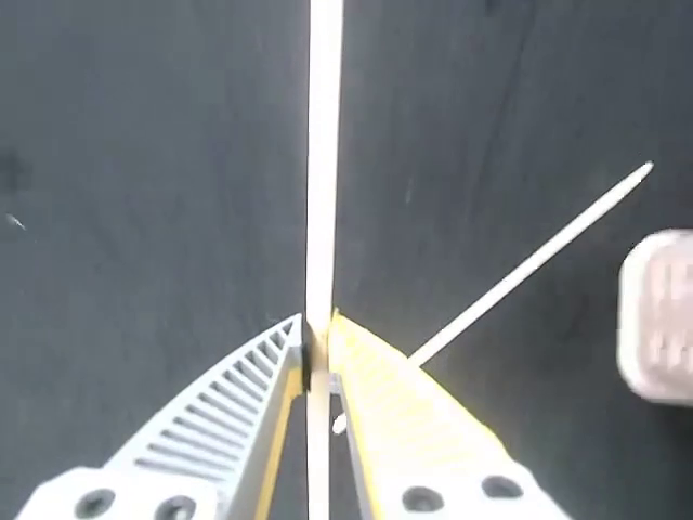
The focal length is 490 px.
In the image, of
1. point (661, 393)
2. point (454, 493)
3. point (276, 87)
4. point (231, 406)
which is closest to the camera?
point (454, 493)

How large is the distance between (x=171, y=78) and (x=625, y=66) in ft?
0.80

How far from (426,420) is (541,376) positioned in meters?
0.17

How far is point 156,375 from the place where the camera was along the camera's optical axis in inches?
10.50

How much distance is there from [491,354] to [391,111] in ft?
0.45

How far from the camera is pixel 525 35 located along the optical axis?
0.840 feet

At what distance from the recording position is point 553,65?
9.94 inches

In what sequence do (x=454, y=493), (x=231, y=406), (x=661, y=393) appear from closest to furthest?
(x=454, y=493), (x=231, y=406), (x=661, y=393)

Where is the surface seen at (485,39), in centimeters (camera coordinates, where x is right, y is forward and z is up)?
(7.9, 25.9, 11.2)

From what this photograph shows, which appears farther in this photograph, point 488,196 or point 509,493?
point 488,196

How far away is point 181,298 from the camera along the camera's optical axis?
0.887 feet

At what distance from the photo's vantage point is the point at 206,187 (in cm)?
27.5

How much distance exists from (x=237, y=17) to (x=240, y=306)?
16.4cm

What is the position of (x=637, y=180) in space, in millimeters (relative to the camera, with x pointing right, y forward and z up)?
(147, 241, 36)

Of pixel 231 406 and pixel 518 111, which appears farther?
pixel 518 111

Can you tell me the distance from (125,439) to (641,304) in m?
0.27

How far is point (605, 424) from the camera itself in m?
0.23

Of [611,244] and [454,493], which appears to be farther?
[611,244]

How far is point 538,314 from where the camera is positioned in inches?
9.46

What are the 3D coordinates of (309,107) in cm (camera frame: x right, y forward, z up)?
(-1.4, 27.2, 8.0)

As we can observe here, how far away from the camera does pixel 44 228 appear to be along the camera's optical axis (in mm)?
288

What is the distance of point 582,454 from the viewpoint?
229 mm

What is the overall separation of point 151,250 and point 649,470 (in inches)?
10.68
